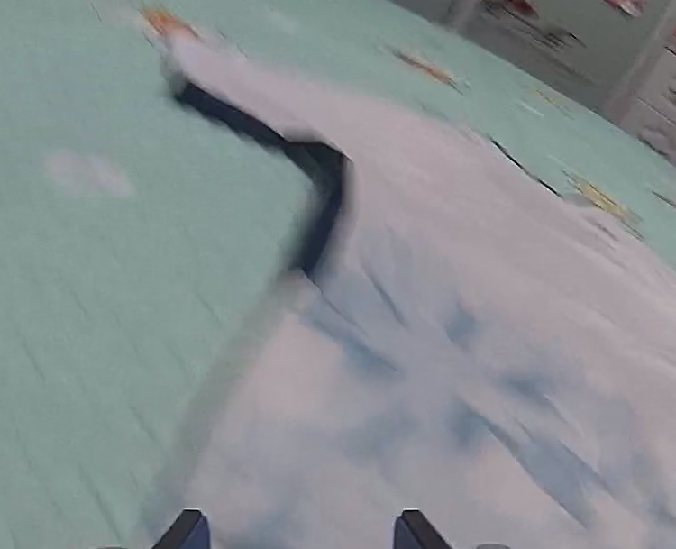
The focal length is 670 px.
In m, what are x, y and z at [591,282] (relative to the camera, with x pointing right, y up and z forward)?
(0.210, -0.003, 0.529)

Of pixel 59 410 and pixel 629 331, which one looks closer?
pixel 59 410

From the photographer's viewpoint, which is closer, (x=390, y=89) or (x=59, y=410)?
(x=59, y=410)

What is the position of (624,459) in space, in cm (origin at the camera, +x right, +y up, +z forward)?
(15.7, -9.6, 33.1)

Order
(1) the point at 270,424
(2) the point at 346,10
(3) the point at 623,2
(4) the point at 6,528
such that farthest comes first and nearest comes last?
(3) the point at 623,2 → (2) the point at 346,10 → (1) the point at 270,424 → (4) the point at 6,528

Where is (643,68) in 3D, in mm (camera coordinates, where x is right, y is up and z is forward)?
(1134, 797, 2244)

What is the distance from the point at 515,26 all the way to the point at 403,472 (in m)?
2.319

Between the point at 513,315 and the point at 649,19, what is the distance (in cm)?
226.0

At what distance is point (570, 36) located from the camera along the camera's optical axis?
2238 millimetres

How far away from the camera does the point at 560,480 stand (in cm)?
28.9

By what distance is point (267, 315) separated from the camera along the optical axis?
290 millimetres

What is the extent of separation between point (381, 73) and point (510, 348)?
0.504 metres

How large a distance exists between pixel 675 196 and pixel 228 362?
120.3cm

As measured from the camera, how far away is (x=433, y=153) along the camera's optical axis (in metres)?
0.597

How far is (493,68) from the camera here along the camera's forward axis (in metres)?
1.290

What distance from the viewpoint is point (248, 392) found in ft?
0.798

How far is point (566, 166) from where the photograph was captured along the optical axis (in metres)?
0.864

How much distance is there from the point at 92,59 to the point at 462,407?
0.347 metres

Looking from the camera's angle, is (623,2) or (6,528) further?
(623,2)

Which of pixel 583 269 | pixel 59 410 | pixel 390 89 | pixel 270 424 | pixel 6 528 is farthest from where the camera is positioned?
pixel 390 89

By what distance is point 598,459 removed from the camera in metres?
0.319

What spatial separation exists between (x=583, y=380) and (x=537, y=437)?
0.089 m

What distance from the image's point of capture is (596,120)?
4.691 feet
